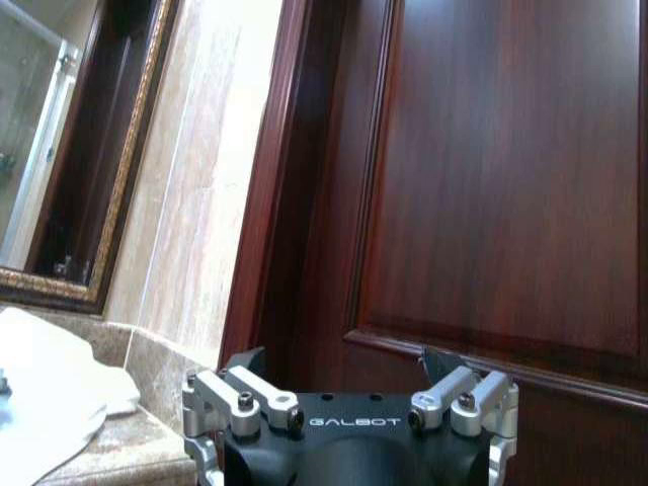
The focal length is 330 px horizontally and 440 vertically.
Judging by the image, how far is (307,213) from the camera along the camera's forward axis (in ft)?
2.266

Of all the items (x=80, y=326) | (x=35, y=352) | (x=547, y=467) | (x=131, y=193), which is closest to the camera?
(x=547, y=467)

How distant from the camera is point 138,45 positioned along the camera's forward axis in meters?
1.561

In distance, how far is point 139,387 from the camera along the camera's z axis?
2.331 ft

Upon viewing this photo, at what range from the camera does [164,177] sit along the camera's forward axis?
3.004 feet

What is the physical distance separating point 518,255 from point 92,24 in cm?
217.6

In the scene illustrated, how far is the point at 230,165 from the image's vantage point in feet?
2.466

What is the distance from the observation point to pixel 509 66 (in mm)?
529

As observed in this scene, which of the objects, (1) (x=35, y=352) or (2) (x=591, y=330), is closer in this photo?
(2) (x=591, y=330)

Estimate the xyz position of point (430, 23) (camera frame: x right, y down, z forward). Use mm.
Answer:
(203, -328, 639)

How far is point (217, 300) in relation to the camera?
2.158ft

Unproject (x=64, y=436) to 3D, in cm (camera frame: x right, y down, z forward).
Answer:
(-41.9, 22.8, 51.7)

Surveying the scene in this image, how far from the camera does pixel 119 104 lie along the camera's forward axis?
5.048 ft

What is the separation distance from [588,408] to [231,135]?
29.49 inches

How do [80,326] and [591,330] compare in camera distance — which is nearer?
[591,330]

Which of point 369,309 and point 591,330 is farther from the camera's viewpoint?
point 369,309

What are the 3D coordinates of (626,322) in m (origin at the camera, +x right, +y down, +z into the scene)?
(0.350, 0.067, 0.380)

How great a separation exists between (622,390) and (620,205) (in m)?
0.169

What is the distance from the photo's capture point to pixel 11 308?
2.018 feet

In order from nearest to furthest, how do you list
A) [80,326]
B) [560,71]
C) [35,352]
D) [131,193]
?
[560,71] < [35,352] < [80,326] < [131,193]

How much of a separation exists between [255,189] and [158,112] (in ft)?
1.495

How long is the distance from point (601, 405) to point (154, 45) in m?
1.052

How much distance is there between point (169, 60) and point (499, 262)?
92.0 cm
